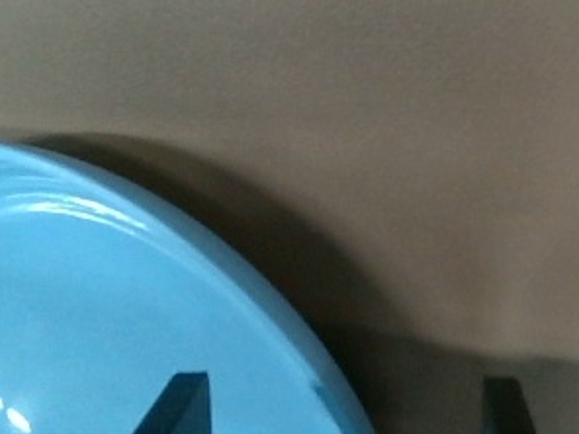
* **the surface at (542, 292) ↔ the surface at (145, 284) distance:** 10 cm.
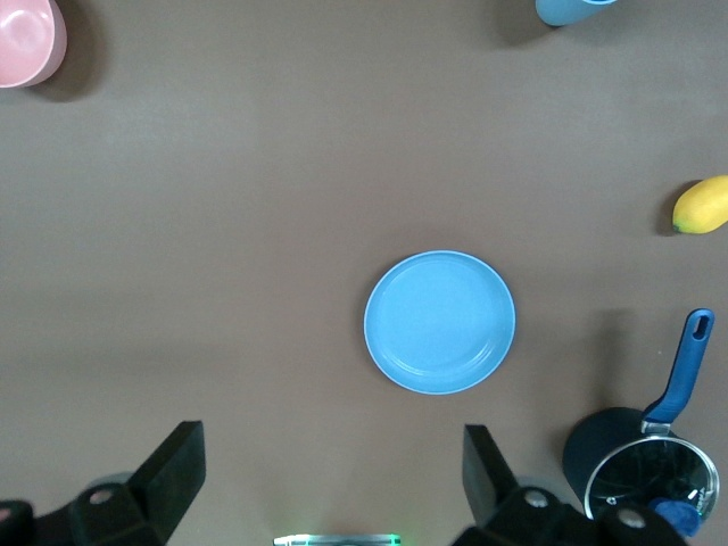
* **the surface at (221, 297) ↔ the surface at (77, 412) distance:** 28 cm.
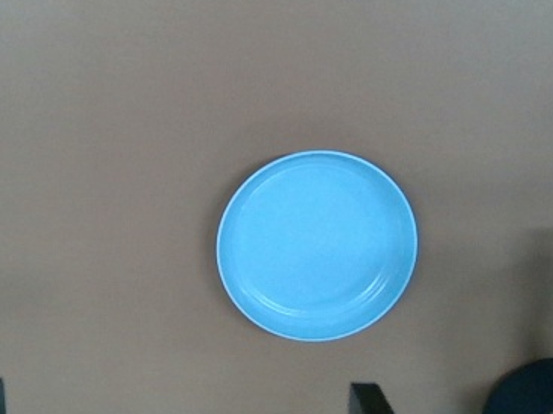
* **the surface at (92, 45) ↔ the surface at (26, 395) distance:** 38 cm.
